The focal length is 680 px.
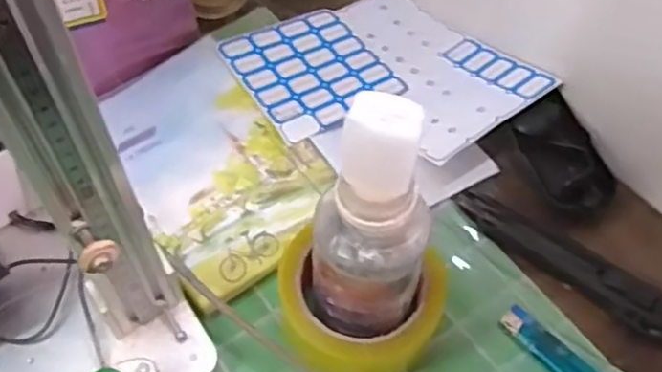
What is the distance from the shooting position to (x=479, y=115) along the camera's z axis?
524 millimetres

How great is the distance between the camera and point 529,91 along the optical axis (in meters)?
0.525

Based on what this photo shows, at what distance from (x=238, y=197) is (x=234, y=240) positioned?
37 millimetres

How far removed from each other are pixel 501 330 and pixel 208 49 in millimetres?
318

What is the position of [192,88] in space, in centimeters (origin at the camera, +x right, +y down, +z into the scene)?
(-11.2, -7.9, 54.4)

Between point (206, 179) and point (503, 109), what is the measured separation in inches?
8.94

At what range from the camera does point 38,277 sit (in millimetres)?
444

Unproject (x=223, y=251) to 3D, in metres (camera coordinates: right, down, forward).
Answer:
(-0.075, 0.045, 0.468)

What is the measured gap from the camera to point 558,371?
43.7 centimetres

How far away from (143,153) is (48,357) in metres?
0.171

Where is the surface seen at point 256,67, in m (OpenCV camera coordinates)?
(-0.061, -0.096, 0.554)

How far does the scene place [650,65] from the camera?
17.47 inches

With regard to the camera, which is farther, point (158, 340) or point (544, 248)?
point (544, 248)

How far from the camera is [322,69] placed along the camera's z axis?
1.858 ft

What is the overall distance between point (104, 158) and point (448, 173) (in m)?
0.290

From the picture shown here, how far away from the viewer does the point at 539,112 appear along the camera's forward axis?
0.527m

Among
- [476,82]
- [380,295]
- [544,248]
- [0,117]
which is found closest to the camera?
[0,117]

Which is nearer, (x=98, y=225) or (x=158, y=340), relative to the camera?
(x=98, y=225)

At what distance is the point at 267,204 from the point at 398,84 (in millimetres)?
157

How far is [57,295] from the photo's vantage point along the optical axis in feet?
1.404

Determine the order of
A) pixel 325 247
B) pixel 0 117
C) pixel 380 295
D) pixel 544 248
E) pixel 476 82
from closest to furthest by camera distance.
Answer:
pixel 0 117 < pixel 325 247 < pixel 380 295 < pixel 544 248 < pixel 476 82

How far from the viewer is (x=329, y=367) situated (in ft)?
1.412

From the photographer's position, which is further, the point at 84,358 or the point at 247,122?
the point at 247,122
